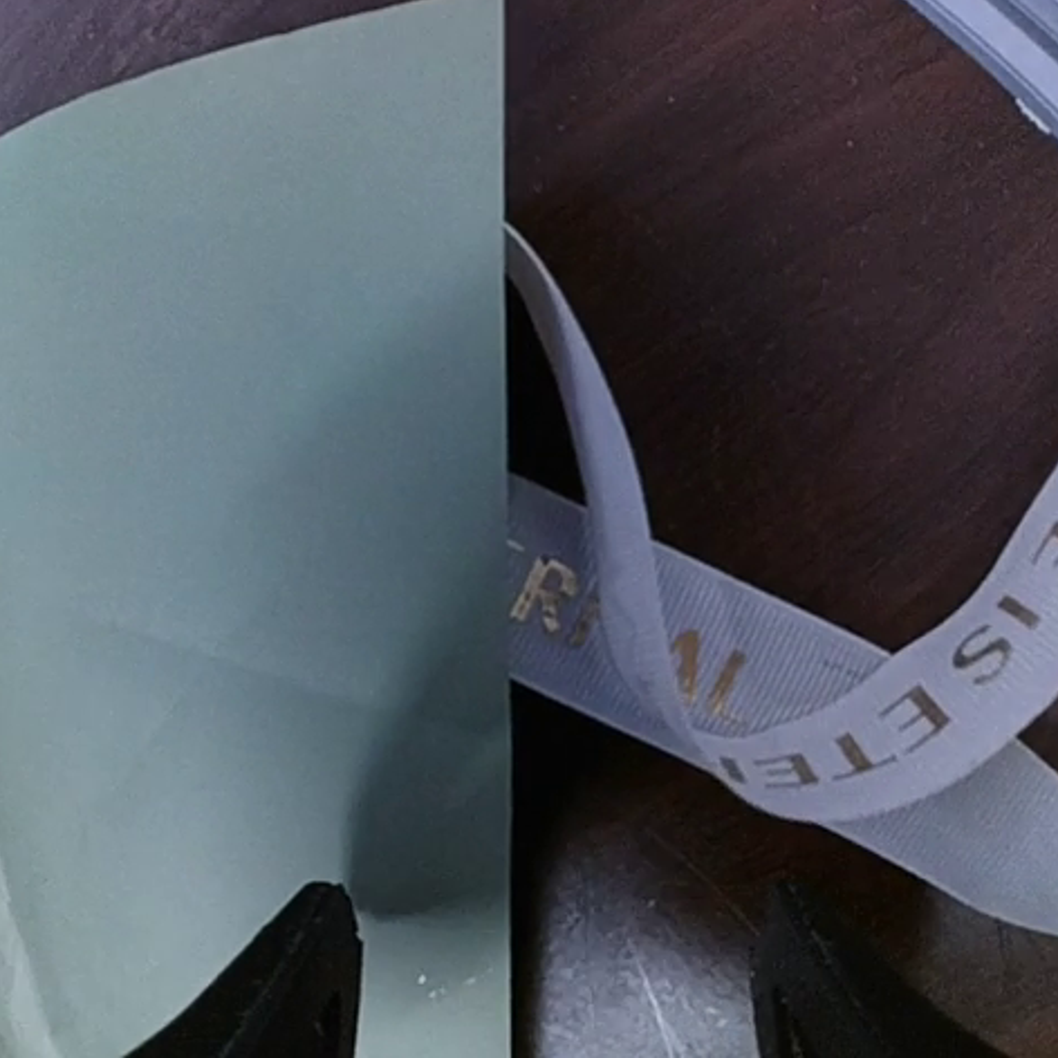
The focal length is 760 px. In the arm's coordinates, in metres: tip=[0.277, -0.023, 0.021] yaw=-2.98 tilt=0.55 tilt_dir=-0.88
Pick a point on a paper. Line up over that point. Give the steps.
Paper: at (164, 373)
Where the gripper would land: (577, 888)
Offset right in the picture ≈ -0.066 m
Offset up in the picture ≈ 0.081 m
Picture right, in the arm's axes = (cos(yaw), sin(yaw)) = (cos(-2.98), sin(-2.98)) = (-0.987, -0.161)
Picture up, in the arm's axes = (-sin(yaw), cos(yaw)) = (0.161, -0.987)
Move = offset right · picture right + offset up · picture up = -0.066 · (-0.987, -0.161) + 0.081 · (0.161, -0.987) = (0.078, -0.069) m
Goal = tip + move = (0.277, -0.023) + (0.078, -0.069) = (0.355, -0.092) m
Distance to move = √(0.078² + (-0.069)²) = 0.104 m
Lined up already (within 0.02 m)? 0.104 ≥ 0.02, so no
